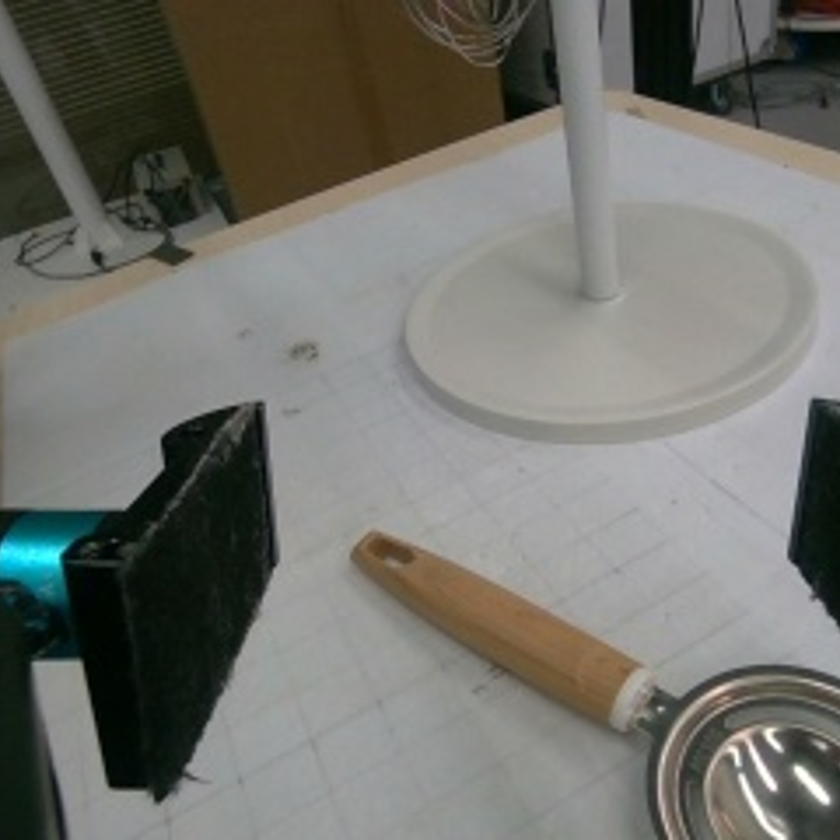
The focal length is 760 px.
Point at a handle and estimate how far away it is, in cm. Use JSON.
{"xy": [586, 673], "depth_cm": 22.0}
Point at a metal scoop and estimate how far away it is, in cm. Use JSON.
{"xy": [785, 761], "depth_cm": 19.8}
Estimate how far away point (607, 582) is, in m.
0.267
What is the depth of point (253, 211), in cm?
189.7
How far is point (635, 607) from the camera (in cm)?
25.7
